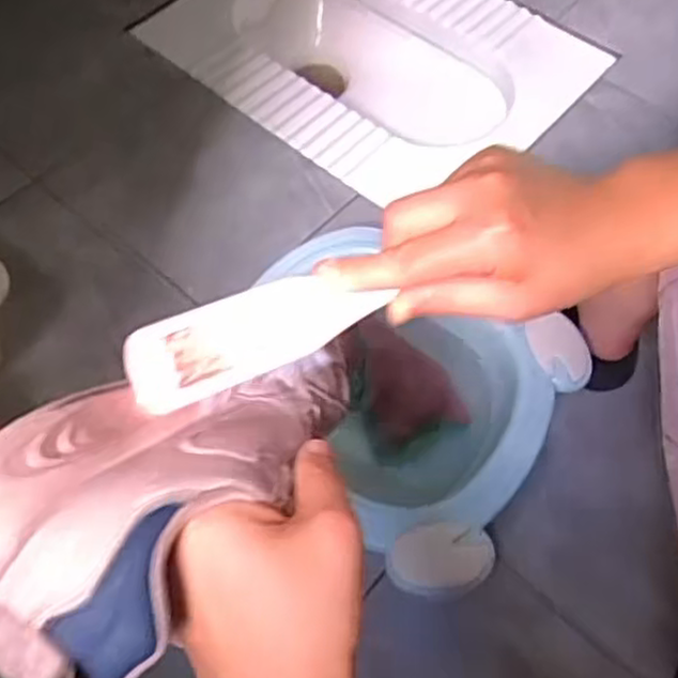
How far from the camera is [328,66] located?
123.4 centimetres

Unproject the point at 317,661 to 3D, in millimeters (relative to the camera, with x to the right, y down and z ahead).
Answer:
(-8, 108, 275)

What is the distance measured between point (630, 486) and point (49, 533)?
0.608m

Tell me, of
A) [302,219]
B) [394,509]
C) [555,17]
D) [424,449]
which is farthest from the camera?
[555,17]

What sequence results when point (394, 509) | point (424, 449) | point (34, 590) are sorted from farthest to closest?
point (424, 449), point (394, 509), point (34, 590)

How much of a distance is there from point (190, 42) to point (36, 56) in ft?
0.700

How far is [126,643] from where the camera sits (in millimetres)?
265

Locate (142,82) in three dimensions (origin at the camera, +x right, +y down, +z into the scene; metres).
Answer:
(-0.255, -0.332, 0.986)

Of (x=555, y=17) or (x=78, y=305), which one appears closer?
(x=78, y=305)

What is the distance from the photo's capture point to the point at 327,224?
891 millimetres

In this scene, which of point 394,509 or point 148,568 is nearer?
point 148,568

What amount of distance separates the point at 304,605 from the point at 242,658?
0.088 ft

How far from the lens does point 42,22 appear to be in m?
1.052

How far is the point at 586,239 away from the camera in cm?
34.5

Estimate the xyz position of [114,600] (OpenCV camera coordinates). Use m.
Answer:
(-0.074, 0.085, 0.266)

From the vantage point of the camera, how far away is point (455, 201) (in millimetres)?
351

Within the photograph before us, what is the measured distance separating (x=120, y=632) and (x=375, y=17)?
1092 millimetres

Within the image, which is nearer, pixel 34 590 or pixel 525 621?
pixel 34 590

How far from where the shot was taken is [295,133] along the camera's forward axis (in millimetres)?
973

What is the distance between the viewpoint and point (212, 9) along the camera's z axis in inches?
44.57

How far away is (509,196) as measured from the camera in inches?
13.21

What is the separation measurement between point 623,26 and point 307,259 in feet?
2.082

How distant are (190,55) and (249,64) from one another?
15.4cm
